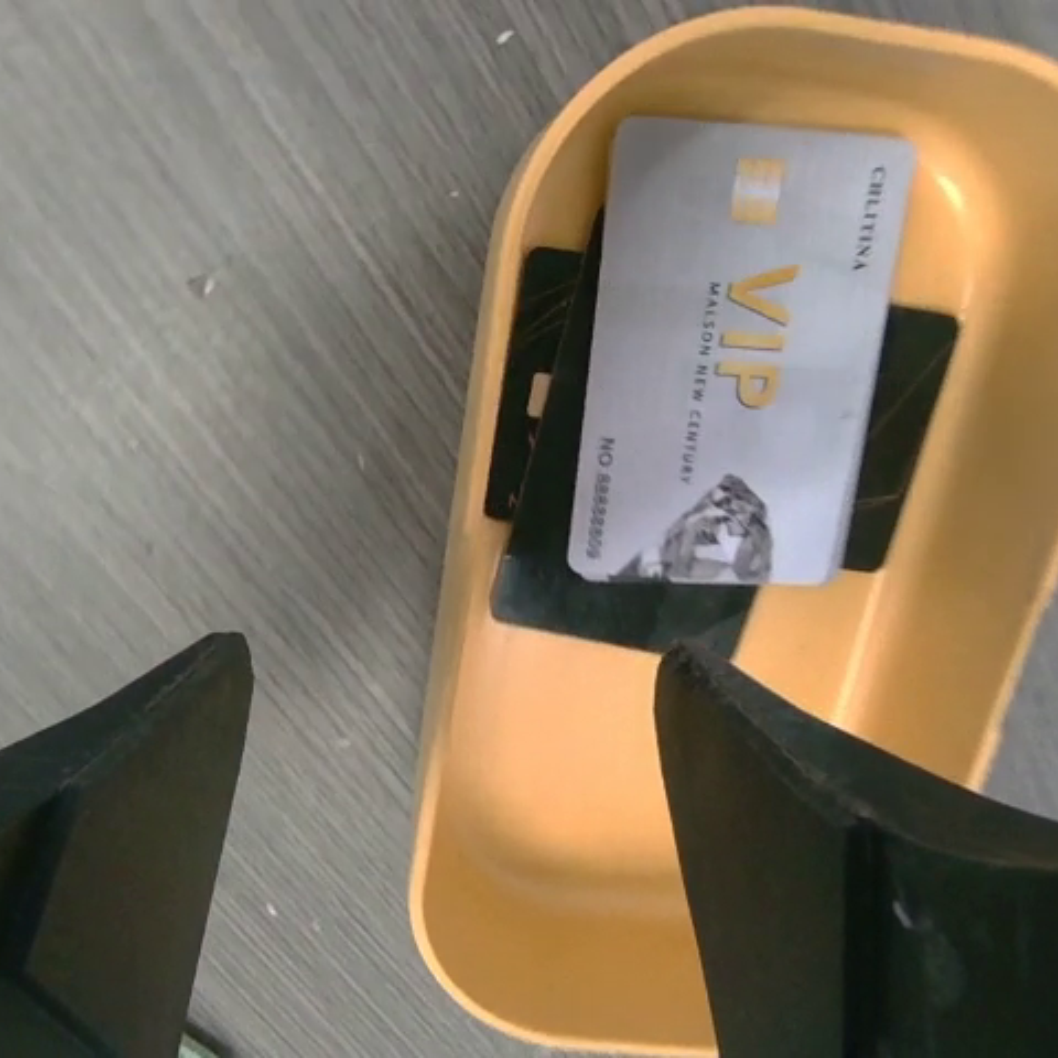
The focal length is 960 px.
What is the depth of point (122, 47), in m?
0.165
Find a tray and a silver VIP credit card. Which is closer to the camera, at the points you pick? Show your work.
Tray: at (549, 920), depth ≈ 22.4 cm
Silver VIP credit card: at (752, 208), depth ≈ 17.4 cm
Depths: 17.4 < 22.4
Closer: silver VIP credit card
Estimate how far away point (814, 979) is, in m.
0.082
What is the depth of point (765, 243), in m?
0.176
